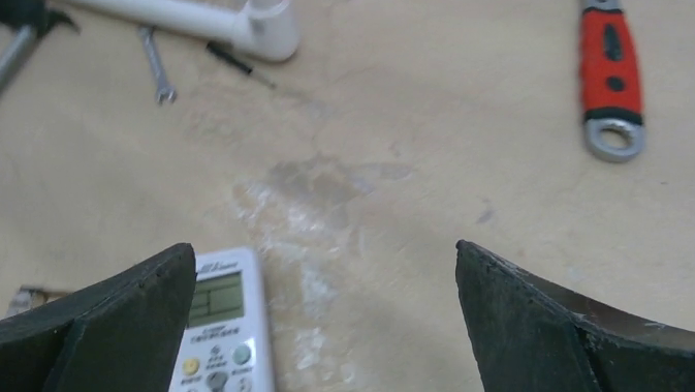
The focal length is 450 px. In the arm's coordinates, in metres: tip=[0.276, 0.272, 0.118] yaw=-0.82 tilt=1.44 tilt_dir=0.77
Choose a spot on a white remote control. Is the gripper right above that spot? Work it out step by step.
White remote control: pixel (223, 370)
Where the gripper would land: (350, 342)
Offset right in the image ≈ -0.059 m
Offset up in the image ≈ -0.018 m
Image right, in the arm's axes = (cos(yaw), sin(yaw)) = (cos(-0.82), sin(-0.82)) = (0.682, -0.731)
Image up, in the arm's axes = (-sin(yaw), cos(yaw)) = (0.731, 0.682)
Move = offset right * image right + offset up * image up = -0.059 * (0.682, -0.731) + (-0.018) * (0.731, 0.682) = (-0.053, 0.031) m
New position = tip + move = (0.276, 0.272) + (-0.053, 0.031) = (0.223, 0.303) m
Distance to move = sqrt((-0.053)^2 + 0.031^2) = 0.061 m
Lined up (within 0.02 m)? 0.061 >= 0.02, so no
